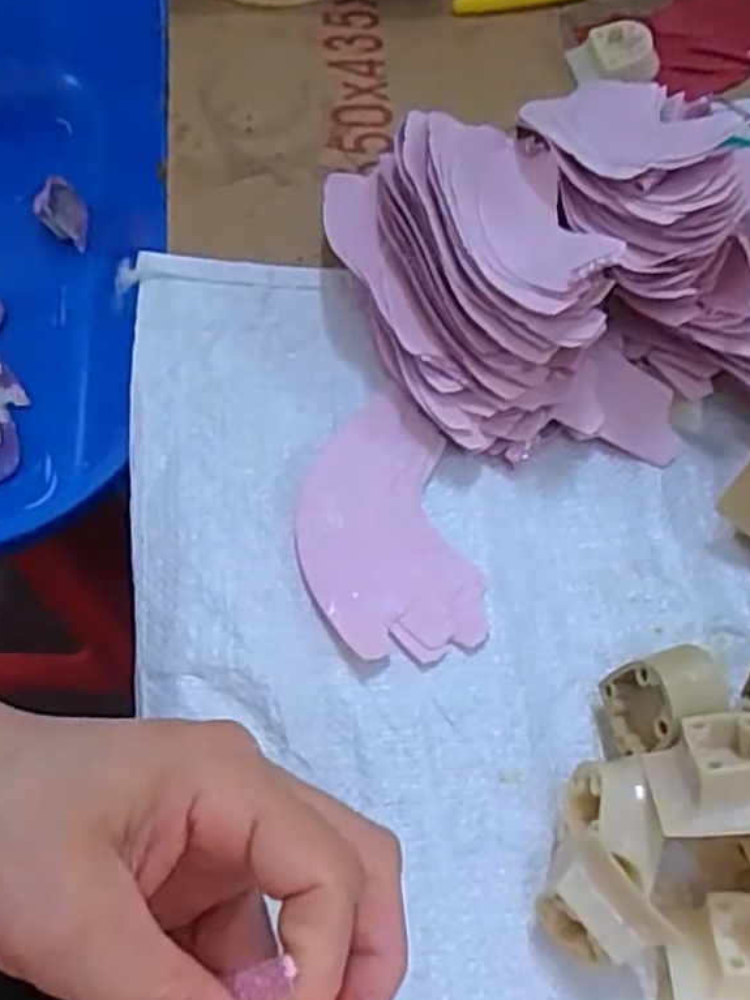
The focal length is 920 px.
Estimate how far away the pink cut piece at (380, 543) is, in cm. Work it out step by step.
Opposite edges: (356, 410), (429, 666)
True span ≈ 11.1 cm
Span in pixels = √((429 - 356)² + (666 - 410)²) = 266 px
Depth = focal length × true span / span in pixels = 920 × 11.1 / 266 = 38.4 cm
